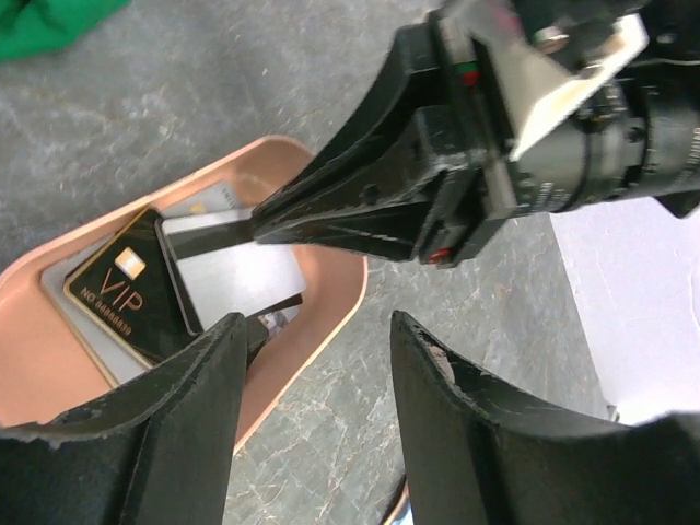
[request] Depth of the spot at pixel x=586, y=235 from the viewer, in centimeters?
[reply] It's roughly 72.8 centimeters from the lens.
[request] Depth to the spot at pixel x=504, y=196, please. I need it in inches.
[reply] I'd say 5.9 inches.
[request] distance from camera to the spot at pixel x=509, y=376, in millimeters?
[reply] I'd say 487 millimeters.
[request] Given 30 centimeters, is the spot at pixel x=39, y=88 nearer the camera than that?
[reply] yep
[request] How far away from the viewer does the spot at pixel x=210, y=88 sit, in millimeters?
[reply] Depth: 266 millimeters.
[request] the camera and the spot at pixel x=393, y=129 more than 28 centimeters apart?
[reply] nope
